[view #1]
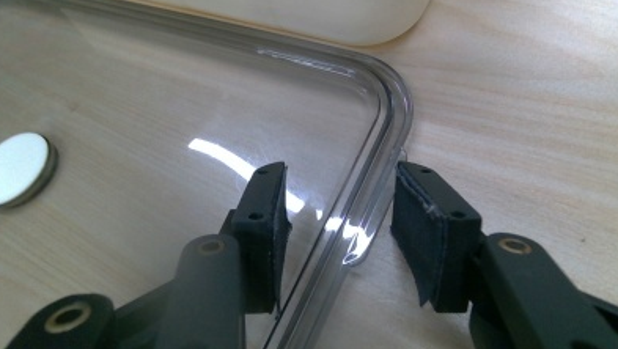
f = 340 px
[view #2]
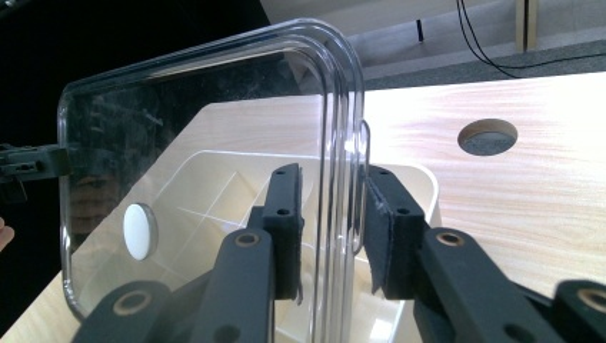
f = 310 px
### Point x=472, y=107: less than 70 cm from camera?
yes

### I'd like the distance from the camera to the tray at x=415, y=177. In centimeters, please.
21.6 cm

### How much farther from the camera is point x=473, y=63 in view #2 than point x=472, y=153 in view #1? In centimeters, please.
121.8 cm

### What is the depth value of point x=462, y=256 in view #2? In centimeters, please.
6.5 cm

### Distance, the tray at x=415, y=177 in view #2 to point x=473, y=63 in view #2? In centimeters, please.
138.1 cm

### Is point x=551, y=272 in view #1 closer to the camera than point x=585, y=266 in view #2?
yes

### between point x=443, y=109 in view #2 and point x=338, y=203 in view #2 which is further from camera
point x=443, y=109 in view #2

